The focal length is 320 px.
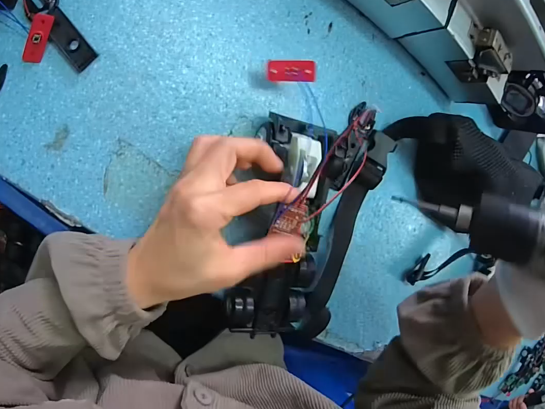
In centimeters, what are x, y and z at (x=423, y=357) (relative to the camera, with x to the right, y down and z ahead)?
(12.6, 12.4, 22.0)

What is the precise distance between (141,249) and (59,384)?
0.618 ft

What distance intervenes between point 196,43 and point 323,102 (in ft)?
0.420

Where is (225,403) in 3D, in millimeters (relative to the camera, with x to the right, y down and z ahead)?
(-38, 165, 226)

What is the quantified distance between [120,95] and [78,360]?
0.809ft

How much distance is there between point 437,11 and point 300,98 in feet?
0.522

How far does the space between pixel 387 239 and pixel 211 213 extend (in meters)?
0.241

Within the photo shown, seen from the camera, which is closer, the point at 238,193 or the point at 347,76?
the point at 238,193

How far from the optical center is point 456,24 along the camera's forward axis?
0.781ft

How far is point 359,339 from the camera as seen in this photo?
1.233ft

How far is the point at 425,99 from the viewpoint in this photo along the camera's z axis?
1.101ft

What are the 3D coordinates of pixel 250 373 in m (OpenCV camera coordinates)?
(-0.023, 0.181, 0.308)

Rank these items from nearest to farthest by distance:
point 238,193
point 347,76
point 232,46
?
point 238,193 → point 232,46 → point 347,76

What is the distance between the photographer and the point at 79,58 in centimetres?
19.2

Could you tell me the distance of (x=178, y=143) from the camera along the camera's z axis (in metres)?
0.244

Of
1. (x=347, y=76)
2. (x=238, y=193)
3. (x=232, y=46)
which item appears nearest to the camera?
(x=238, y=193)

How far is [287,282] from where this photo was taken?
10.82 inches

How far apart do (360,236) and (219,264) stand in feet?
0.616

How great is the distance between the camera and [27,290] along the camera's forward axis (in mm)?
195

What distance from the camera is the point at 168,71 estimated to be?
227 millimetres

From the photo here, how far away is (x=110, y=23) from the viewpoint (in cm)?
19.9

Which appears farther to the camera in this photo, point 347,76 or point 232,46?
point 347,76
